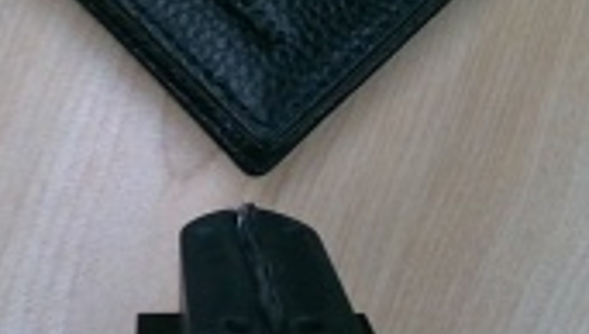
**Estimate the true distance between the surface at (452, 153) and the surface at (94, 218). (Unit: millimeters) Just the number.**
70

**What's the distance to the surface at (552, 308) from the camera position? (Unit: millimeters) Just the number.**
146

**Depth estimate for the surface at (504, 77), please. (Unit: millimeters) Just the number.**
159

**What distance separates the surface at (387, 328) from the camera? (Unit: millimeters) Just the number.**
140

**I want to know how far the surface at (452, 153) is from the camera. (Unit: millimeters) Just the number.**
152

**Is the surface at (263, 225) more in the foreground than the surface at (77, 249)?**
yes

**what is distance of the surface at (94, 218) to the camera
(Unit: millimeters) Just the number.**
137

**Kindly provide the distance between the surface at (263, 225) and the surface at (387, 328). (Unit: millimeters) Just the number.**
48

